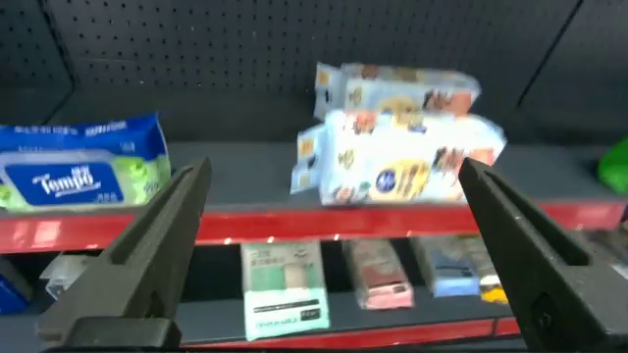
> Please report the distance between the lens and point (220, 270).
Its depth is about 75.9 cm.
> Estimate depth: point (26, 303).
63.9 cm.
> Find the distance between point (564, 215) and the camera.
47.6 cm, roughly.
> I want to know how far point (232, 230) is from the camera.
Depth: 40.0 cm.
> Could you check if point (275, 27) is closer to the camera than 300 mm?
no
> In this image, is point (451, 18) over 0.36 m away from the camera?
yes
